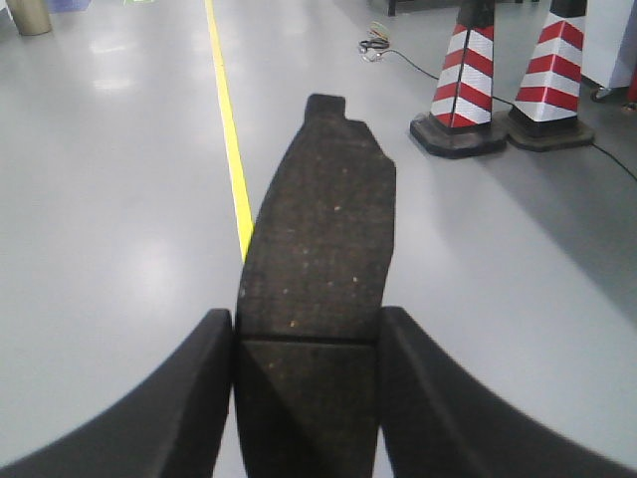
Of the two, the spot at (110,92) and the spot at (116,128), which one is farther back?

spot at (110,92)

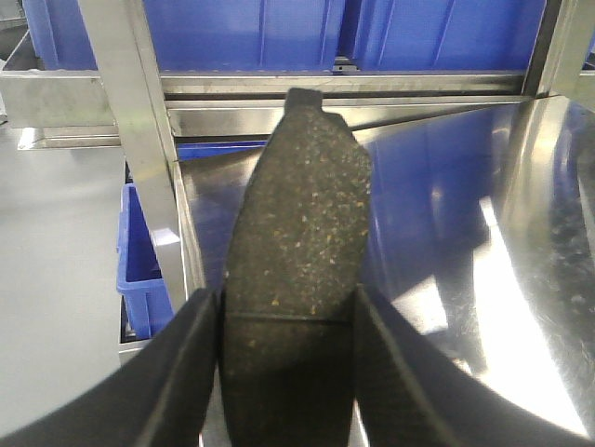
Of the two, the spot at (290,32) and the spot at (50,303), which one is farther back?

spot at (50,303)

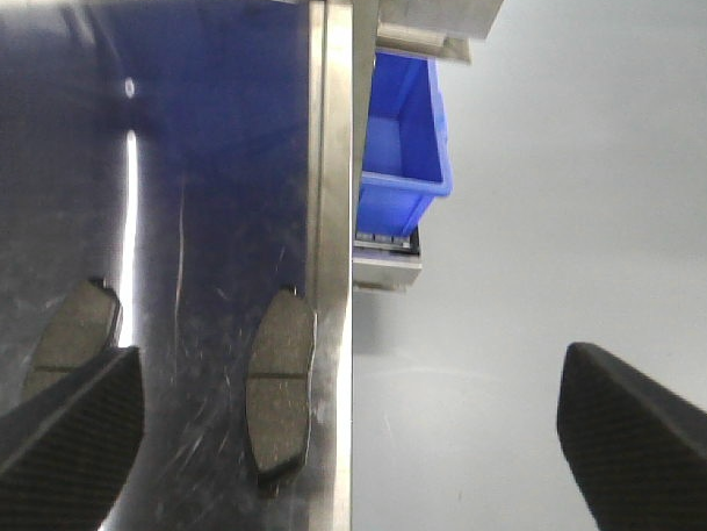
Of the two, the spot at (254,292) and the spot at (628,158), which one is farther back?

spot at (628,158)

